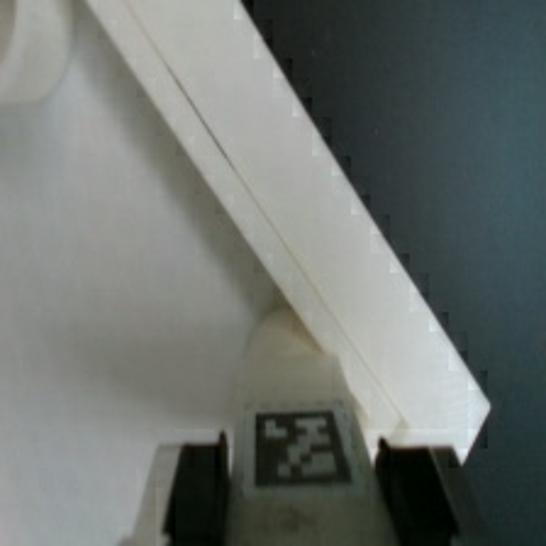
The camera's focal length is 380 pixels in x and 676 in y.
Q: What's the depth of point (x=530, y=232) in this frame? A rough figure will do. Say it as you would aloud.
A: Fifteen centimetres.
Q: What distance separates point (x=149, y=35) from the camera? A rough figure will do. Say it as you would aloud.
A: Ten centimetres.
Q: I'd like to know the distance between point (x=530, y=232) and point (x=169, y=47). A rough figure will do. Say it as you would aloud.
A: Fourteen centimetres.
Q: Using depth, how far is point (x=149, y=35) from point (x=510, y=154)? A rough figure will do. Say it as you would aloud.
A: Thirteen centimetres.
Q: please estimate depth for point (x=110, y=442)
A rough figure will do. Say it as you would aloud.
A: Fifteen centimetres.
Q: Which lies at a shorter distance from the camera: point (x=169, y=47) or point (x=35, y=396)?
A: Point (x=169, y=47).
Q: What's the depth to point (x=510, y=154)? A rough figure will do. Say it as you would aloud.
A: Fourteen centimetres.
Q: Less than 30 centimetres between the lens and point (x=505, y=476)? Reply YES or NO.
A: YES.
